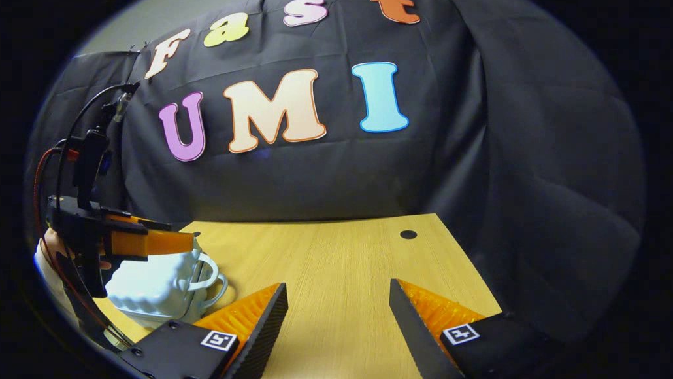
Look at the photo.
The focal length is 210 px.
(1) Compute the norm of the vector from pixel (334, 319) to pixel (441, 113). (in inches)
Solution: 30.2 inches.
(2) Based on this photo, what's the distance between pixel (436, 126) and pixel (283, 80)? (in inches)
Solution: 22.3 inches.
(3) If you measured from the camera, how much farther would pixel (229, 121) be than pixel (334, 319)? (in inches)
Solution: 13.6 inches.
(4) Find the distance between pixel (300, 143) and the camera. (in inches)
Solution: 27.8 inches.
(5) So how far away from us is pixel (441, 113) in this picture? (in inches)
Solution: 25.2 inches.
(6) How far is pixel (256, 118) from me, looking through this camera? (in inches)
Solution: 27.1 inches.
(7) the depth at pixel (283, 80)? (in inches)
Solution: 25.3 inches.
